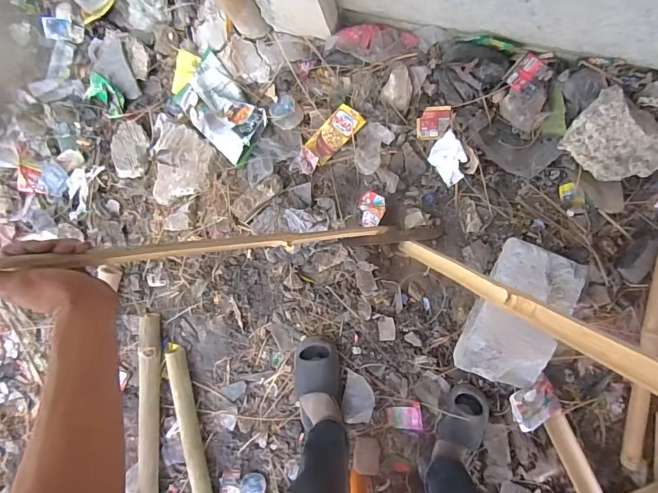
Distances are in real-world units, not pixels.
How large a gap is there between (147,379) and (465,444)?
886 mm

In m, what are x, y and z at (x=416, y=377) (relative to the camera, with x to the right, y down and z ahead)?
(0.243, 0.358, 1.108)

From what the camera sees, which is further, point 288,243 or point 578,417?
point 578,417

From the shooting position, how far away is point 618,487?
3.401 ft

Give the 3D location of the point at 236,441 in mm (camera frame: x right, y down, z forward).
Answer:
(-259, 557, 1194)

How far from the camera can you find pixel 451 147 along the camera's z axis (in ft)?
3.363

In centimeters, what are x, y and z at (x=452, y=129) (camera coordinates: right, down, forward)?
(31.7, -29.8, 102.5)

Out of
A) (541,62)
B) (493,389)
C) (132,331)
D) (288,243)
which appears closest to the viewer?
(288,243)

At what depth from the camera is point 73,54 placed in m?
1.230

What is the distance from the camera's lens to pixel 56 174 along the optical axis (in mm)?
1255

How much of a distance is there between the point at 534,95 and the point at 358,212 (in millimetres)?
523

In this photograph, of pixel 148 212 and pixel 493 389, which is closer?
pixel 493 389

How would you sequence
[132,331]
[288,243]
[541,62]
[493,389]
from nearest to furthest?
[288,243] < [541,62] < [493,389] < [132,331]

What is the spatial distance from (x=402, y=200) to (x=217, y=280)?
56.4 cm

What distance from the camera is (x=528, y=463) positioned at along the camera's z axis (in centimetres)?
105.7

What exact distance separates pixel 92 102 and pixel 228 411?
0.984 m

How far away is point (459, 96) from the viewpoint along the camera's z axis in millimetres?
1022

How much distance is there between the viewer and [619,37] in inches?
32.38

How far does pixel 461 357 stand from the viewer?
0.996 metres

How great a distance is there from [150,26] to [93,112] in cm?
30.0

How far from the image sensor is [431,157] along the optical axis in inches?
42.05

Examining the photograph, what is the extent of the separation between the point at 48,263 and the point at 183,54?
2.872 feet

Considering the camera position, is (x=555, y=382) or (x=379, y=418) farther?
(x=379, y=418)
